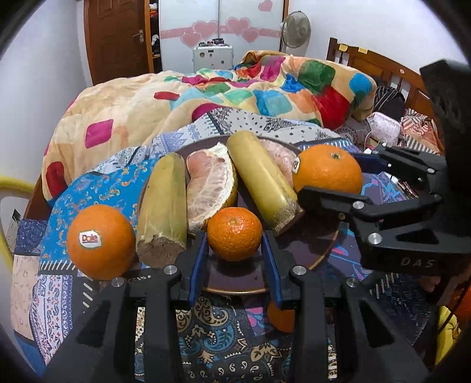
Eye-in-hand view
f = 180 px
1. What's the length of the vector from the colourful patchwork blanket seen at (115, 115) to the dark round plate seen at (309, 239)?
53.1 cm
2. Please identify which of the dark round plate and the colourful patchwork blanket is nearest the camera.
the dark round plate
3. Can you estimate how wide the small orange seen at (234, 229) actually is?
3.4 cm
4. camera to the small orange seen at (234, 229) distance pls
10.5 cm
